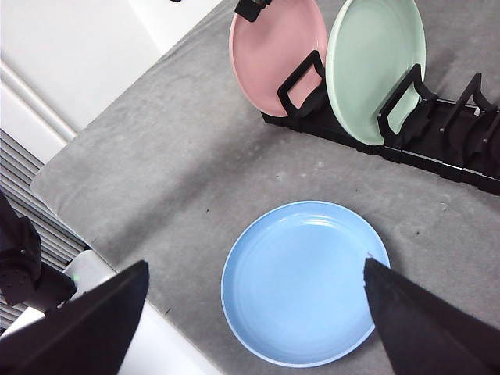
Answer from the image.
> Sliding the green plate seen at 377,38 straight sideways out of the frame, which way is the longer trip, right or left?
left
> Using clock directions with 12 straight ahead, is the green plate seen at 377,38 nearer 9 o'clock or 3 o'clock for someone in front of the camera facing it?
9 o'clock
